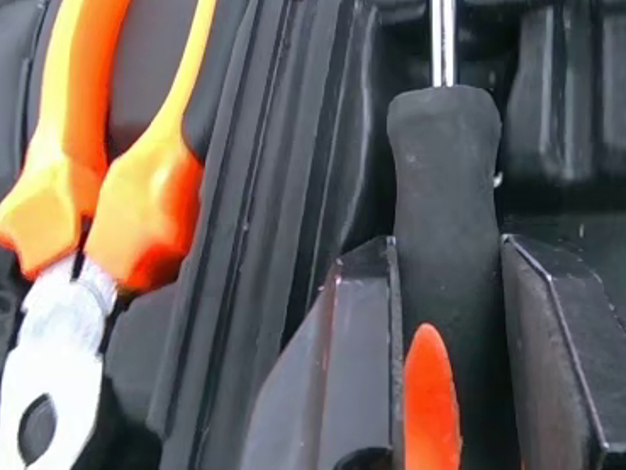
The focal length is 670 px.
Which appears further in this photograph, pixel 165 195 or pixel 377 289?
pixel 165 195

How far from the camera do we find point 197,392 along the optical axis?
98mm

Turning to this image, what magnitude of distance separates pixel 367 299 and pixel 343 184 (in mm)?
29

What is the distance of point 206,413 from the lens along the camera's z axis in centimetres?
9.8

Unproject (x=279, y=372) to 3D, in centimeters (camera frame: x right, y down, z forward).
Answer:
(-0.3, 1.5, 7.3)

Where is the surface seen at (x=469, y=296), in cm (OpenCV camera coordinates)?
(2.1, 0.8, 9.0)

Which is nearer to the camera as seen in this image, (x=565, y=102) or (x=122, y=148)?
(x=565, y=102)

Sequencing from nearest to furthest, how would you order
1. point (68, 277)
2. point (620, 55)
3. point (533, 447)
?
point (533, 447) < point (620, 55) < point (68, 277)

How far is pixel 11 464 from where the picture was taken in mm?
111

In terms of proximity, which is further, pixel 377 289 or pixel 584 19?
pixel 584 19

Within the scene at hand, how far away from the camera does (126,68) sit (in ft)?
0.454

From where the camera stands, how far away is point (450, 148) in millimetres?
96

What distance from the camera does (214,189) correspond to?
110 millimetres

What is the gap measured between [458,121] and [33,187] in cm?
7.6

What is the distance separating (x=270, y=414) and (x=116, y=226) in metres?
0.061

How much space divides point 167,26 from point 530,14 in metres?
0.073

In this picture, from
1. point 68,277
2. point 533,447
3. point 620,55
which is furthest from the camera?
point 68,277

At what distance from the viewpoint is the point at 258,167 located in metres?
0.108

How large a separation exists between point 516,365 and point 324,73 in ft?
0.181

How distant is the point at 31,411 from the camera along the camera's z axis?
0.113 m

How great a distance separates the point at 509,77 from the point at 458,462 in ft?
0.202

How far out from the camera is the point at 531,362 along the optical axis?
0.251 ft

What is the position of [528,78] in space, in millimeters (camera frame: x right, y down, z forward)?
(34, -25, 102)
